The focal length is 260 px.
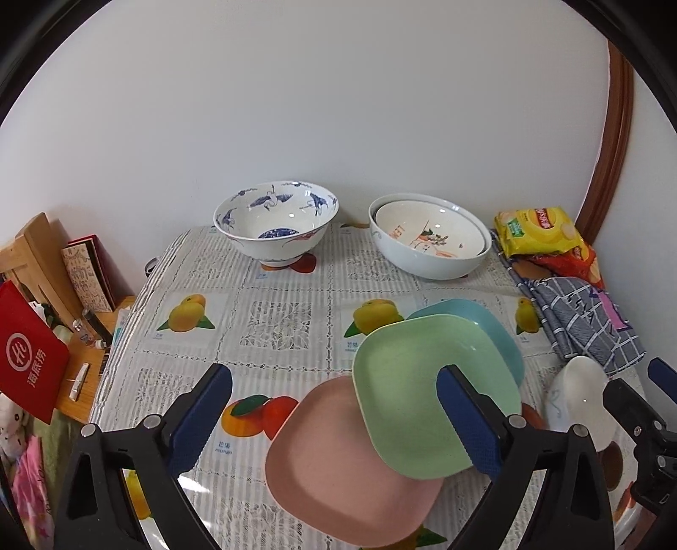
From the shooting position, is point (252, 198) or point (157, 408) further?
point (252, 198)

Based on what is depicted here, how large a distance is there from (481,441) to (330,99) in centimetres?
44.8

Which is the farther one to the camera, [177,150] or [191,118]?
[177,150]

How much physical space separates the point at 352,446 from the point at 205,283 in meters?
0.294

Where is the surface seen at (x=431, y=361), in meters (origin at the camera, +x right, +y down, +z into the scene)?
(0.091, 0.063, 0.226)

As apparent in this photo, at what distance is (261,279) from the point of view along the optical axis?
359mm

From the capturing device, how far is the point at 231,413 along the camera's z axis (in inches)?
8.82

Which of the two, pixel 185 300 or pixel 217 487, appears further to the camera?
pixel 185 300

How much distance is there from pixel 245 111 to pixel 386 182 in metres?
0.277

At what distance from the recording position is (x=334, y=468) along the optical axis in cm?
18.9

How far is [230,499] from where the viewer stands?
16.3 cm

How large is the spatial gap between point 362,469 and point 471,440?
154 mm

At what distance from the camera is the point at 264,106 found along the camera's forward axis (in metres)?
0.329

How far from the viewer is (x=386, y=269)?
38.1 cm

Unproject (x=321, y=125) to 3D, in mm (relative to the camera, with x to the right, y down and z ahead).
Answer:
(-20, -275, 359)

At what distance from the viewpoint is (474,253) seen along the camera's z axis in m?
0.357

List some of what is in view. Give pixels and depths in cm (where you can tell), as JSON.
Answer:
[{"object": "pink plate", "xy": [338, 474], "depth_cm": 18.6}, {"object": "blue plate", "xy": [491, 325], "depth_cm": 28.0}, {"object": "green plate", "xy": [414, 380], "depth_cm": 21.7}, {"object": "table", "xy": [271, 313], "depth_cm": 31.6}, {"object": "wooden shelf", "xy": [38, 254]}, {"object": "small white bowl", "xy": [579, 402]}]

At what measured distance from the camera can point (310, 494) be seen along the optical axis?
173 mm
